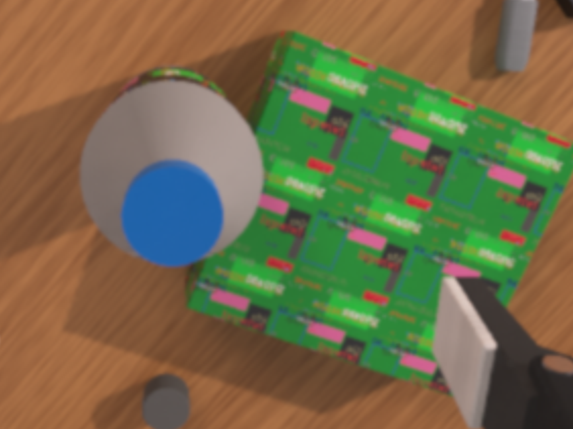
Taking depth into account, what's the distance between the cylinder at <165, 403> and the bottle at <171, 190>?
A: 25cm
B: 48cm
A
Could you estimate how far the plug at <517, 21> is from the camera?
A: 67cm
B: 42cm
B
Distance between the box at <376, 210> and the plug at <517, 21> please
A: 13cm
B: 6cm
A
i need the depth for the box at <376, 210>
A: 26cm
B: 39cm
B
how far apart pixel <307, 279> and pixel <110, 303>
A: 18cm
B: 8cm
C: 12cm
C
